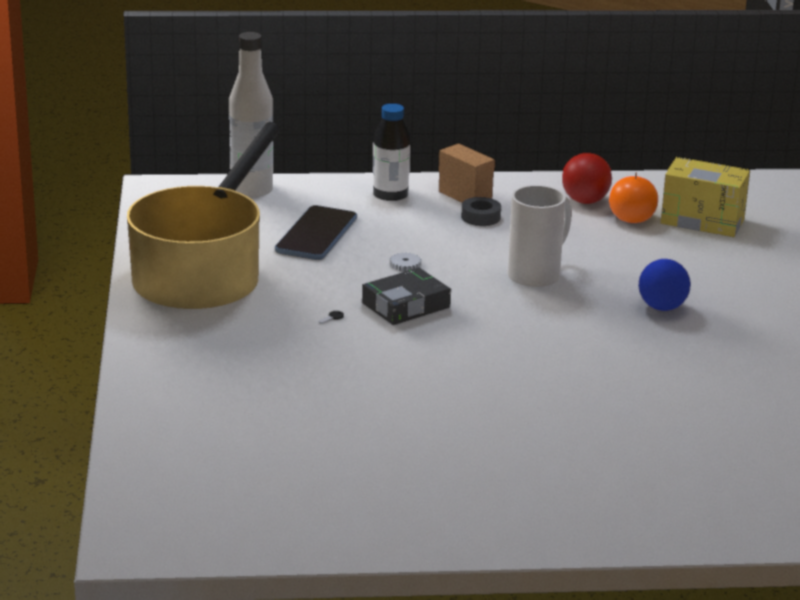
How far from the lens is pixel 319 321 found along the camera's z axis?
2.449 meters

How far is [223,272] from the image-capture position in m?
2.463

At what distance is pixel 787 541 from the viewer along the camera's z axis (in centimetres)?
205.6

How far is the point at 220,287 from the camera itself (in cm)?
247.1

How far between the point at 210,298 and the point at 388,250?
0.284 metres

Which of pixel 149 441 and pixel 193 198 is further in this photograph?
pixel 193 198

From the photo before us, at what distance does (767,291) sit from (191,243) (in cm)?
75.3

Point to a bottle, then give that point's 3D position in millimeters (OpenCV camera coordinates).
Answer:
[251,116], at (-206, -255, 2715)

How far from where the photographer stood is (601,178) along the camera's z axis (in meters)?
2.738

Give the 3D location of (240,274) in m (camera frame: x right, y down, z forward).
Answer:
(-0.203, -0.032, 2.484)

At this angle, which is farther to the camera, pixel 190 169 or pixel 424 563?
pixel 190 169

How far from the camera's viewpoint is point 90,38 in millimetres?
5370

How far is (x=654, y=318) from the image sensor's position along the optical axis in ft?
8.145

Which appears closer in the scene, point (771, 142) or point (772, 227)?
point (772, 227)

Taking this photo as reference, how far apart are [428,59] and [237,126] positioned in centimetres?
49.1

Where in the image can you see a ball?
(664, 284)

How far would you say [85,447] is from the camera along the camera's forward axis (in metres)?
3.540

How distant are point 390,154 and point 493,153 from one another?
0.490 metres

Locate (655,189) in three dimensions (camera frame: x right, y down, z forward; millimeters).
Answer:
(354, -153, 2709)
